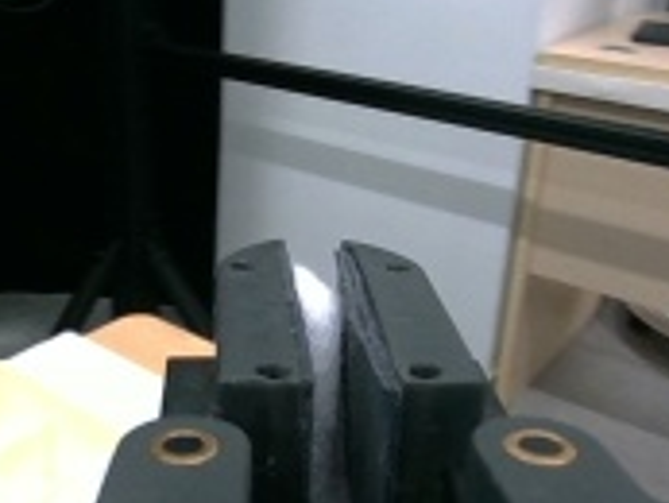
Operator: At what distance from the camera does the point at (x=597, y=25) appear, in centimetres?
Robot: roughly 168.2 cm
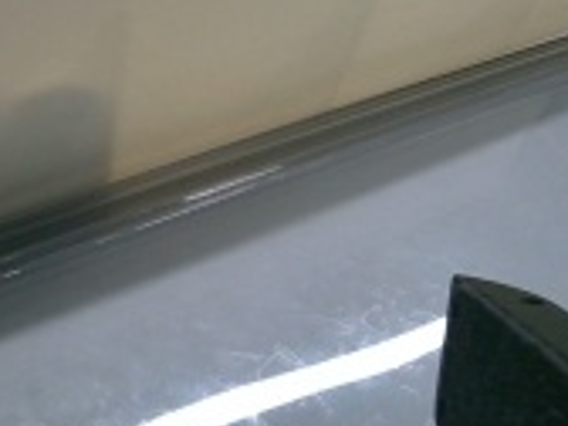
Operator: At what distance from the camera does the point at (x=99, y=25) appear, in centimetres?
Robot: roughly 11.6 cm
